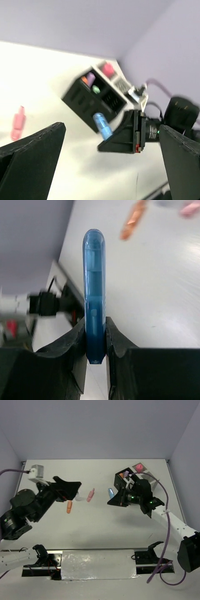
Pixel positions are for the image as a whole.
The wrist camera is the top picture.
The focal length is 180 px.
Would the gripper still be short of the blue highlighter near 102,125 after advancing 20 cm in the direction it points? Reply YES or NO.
NO.

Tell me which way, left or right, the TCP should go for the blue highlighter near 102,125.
Left.

